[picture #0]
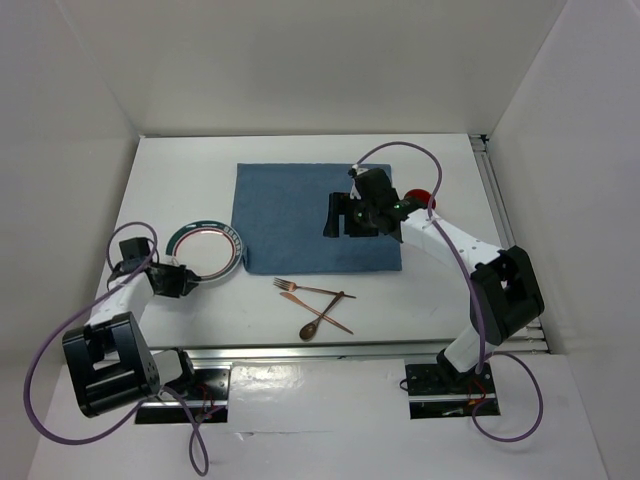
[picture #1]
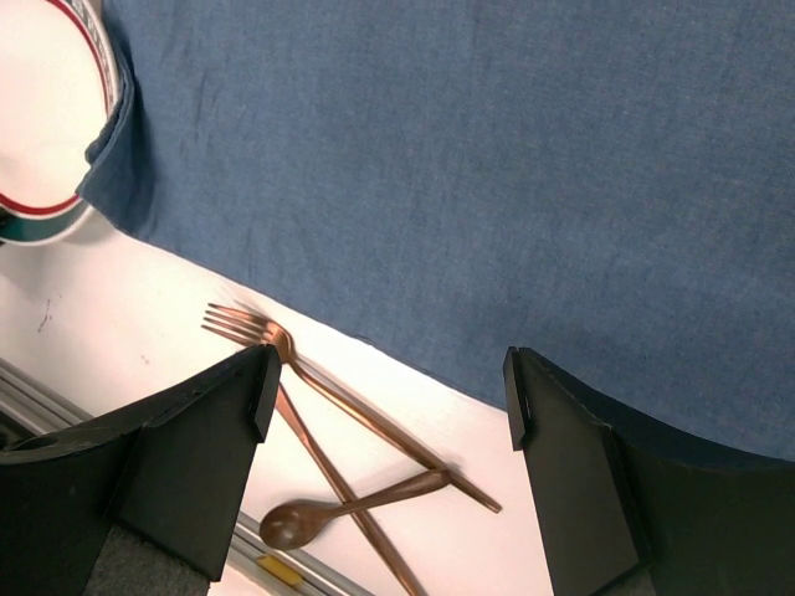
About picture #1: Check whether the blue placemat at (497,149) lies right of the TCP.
yes
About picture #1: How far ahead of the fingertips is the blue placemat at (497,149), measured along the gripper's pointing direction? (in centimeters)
11.8
